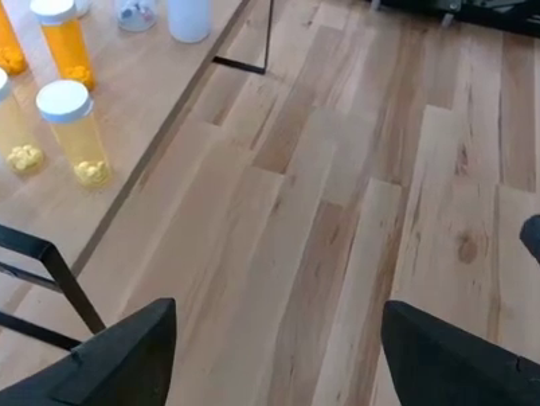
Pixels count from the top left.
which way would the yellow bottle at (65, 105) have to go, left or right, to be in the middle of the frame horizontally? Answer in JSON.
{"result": "right"}
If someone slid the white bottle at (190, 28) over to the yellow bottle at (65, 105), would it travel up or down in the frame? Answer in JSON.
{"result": "down"}
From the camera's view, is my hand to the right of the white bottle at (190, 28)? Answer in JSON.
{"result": true}
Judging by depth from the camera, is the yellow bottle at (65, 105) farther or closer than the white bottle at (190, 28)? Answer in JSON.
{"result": "closer"}
